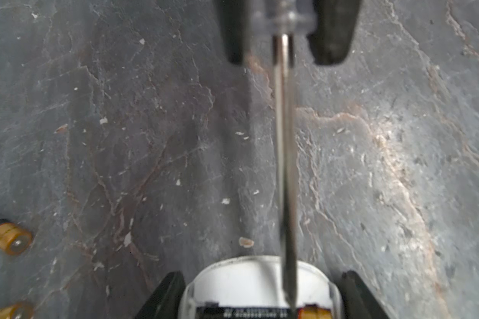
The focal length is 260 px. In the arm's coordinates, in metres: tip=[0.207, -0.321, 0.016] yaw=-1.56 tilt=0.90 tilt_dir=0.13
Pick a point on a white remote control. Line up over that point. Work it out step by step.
White remote control: at (238, 283)
Going straight down, the gripper lands at: (259, 291)
Gap right in the image ≈ -0.006 m
Gap up in the image ≈ 0.003 m
Image right, in the arm's axes = (cos(yaw), sin(yaw)) = (cos(-1.56), sin(-1.56)) = (0.011, -1.000)
Image up, in the arm's axes = (-sin(yaw), cos(yaw)) = (1.000, 0.011)
Move = gap right * image right + gap up * image up = -0.006 * (0.011, -1.000) + 0.003 * (1.000, 0.011) = (0.003, 0.006) m
Target = tip + move = (0.207, -0.321) + (0.003, 0.006) = (0.210, -0.315) m
Distance to move = sqrt(0.003^2 + 0.006^2) = 0.007 m
Lined up before the move (within 0.02 m)? 0.007 < 0.02, so yes
